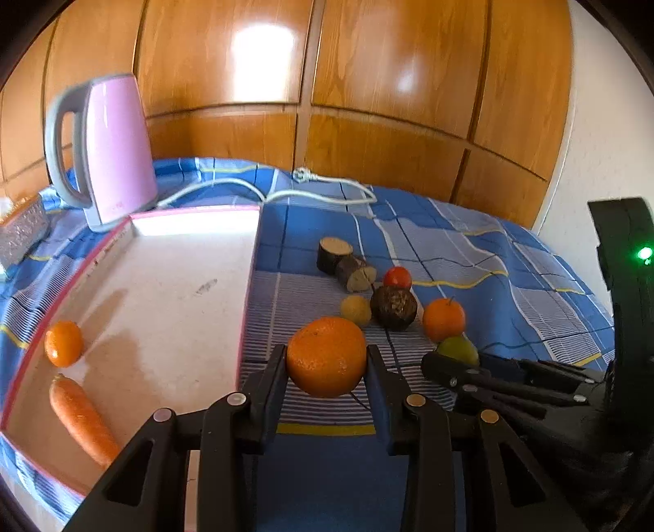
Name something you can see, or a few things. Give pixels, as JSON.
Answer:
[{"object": "grey box", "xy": [21, 233]}, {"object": "carrot", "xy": [82, 418]}, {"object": "pink kettle", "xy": [115, 152]}]

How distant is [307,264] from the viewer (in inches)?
10.14

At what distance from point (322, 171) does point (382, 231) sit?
0.23 meters

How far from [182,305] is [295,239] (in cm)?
15.2

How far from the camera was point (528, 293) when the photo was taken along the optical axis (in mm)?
283

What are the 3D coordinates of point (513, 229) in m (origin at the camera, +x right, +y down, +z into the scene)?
(0.472, -0.138, 0.488)

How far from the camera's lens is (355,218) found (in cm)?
35.7

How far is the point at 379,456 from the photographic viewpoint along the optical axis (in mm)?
116

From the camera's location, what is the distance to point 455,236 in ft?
1.24

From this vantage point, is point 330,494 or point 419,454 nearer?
point 419,454

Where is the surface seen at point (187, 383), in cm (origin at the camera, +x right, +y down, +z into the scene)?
(-8.7, 6.2, 13.2)

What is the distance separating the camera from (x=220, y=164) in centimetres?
42.8

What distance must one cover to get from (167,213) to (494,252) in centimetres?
46.7

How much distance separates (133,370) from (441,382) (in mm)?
200

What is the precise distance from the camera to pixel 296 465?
0.11m

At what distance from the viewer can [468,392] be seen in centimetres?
8.4

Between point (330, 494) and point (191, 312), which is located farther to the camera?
point (191, 312)

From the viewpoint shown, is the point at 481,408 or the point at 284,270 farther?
the point at 284,270
